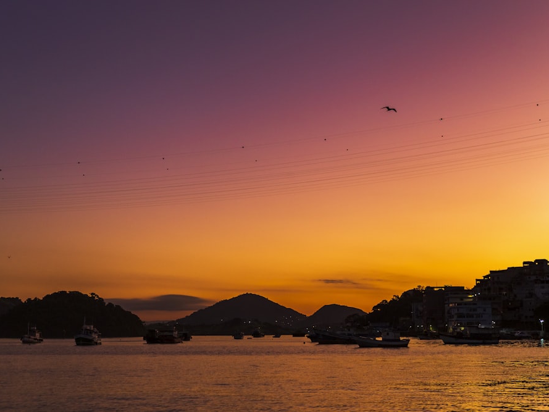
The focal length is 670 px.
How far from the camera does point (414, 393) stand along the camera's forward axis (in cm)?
6115

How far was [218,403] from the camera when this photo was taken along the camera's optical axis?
57.0 meters

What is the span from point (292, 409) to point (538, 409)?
18304 millimetres

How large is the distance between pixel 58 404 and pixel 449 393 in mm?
34228

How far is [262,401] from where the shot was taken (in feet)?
190

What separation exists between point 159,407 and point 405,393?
22.9 meters

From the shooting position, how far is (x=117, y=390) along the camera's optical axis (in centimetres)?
6793

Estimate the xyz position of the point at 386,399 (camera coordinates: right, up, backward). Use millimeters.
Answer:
(9563, -16586, -57282)

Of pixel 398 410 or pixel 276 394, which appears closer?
pixel 398 410

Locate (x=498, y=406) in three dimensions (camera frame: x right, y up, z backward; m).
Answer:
(16.92, -15.15, -50.51)

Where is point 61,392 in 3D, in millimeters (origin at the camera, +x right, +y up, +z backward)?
(-21025, -18405, -66194)

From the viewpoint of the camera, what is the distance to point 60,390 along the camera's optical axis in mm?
67946

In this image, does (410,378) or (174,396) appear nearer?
(174,396)

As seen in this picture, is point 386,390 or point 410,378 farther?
point 410,378

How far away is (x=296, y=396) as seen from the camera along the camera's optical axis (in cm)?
6171

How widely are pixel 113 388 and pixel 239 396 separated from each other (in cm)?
1597

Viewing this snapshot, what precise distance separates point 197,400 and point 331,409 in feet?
42.0

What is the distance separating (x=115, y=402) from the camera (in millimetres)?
57326

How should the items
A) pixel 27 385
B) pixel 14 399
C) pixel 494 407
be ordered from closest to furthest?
1. pixel 494 407
2. pixel 14 399
3. pixel 27 385

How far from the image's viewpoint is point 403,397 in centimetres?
5871

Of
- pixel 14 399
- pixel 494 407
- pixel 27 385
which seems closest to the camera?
pixel 494 407

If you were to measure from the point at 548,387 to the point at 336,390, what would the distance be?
784 inches

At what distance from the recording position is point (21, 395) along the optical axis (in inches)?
2517
